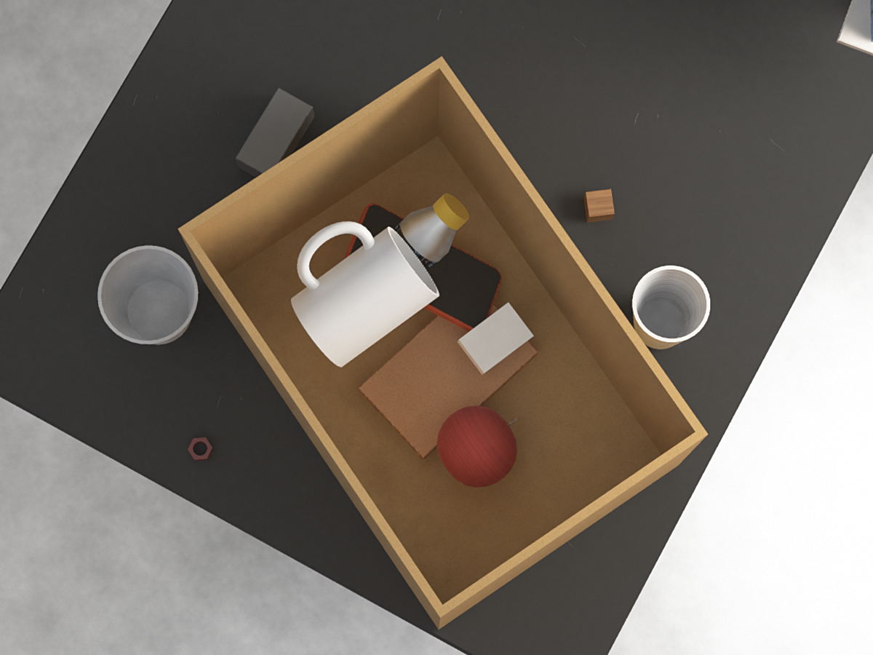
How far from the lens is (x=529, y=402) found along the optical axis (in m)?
2.04

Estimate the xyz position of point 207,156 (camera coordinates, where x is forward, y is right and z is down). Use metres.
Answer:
(2.079, -0.210, -0.157)

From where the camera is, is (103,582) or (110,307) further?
(103,582)

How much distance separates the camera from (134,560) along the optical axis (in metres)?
2.74

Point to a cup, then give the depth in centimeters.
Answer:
[148, 295], 205.2 centimeters

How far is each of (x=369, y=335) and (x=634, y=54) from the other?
41.7cm

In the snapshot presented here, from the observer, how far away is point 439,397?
2.02 metres

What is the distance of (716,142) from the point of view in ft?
6.84

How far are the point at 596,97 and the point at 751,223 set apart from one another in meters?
0.18

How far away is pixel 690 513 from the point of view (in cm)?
275.3

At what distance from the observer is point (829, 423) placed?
9.098 feet

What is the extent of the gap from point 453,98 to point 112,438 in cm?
44.5

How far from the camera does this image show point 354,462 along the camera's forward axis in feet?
6.65

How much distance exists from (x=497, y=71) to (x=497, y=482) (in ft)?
1.27

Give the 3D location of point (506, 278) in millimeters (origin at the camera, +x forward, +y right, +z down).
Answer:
(2058, 64, -45)

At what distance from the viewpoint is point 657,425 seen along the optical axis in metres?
1.96

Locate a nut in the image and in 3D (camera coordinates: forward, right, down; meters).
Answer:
(200, 441), at (2.023, -0.211, 0.102)
